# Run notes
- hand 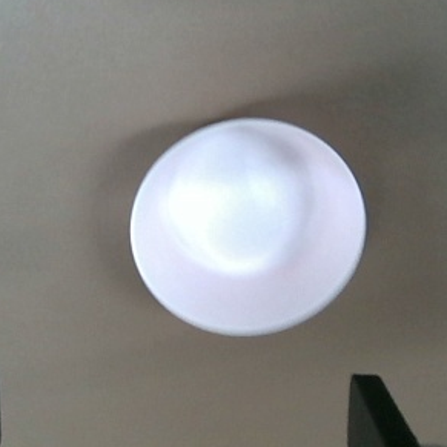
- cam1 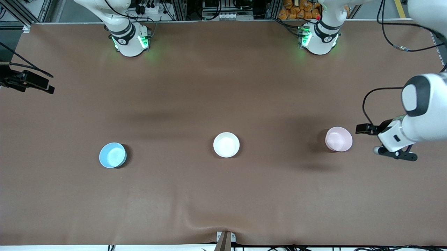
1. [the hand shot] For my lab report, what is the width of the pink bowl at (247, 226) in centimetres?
Approximately 12.1 cm.
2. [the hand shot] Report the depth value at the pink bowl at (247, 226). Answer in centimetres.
That's 33.8 cm.
